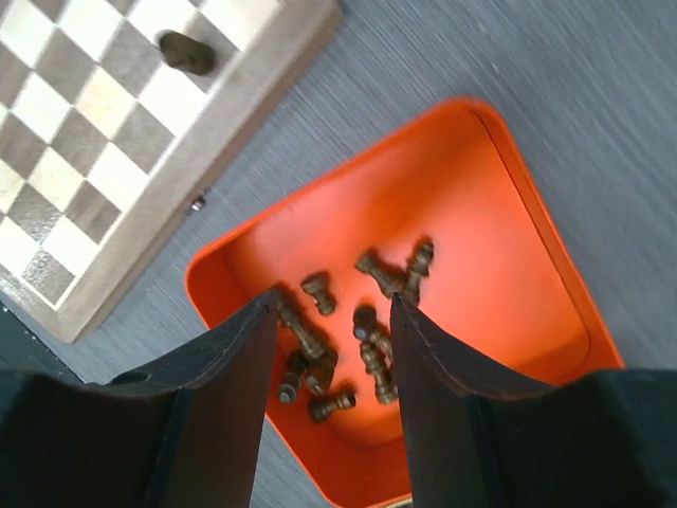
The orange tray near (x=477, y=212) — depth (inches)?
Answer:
9.6 inches.
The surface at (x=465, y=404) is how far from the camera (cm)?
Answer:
6.1 centimetres.
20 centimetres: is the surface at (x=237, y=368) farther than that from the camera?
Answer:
No.
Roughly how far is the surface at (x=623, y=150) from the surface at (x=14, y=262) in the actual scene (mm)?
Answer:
386 millimetres.
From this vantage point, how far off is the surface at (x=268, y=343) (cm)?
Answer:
13.2 centimetres.
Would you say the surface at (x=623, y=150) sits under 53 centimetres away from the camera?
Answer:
Yes.
